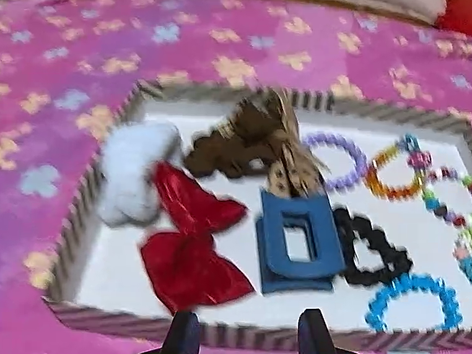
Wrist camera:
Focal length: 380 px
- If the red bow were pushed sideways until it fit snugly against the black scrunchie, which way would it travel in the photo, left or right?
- right
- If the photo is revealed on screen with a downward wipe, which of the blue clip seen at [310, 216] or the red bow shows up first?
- the blue clip
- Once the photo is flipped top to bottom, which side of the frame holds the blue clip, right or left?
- right
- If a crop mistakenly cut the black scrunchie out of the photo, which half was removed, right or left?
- right
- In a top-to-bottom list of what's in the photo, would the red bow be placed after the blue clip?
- yes
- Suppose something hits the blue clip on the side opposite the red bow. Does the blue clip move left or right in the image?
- left
